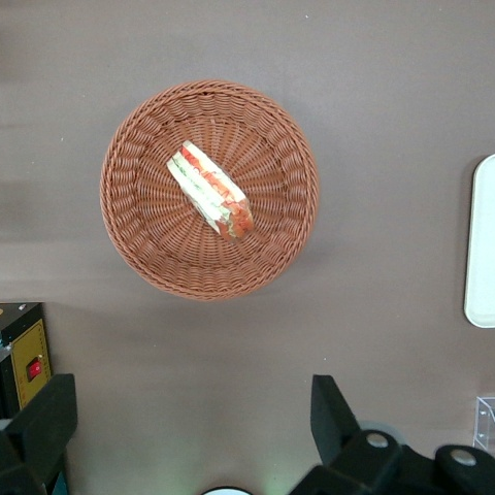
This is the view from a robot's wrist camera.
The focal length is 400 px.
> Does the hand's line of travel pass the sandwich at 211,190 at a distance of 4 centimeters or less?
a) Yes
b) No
b
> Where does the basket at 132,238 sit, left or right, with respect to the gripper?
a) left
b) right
a
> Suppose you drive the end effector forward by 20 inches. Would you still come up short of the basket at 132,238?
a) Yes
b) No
b
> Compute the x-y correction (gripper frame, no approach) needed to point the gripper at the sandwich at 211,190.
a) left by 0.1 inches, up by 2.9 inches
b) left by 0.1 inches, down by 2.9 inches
a
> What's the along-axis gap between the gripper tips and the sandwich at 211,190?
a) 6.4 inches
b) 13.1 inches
b
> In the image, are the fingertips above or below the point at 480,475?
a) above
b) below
a
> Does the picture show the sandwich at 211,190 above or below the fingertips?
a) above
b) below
a
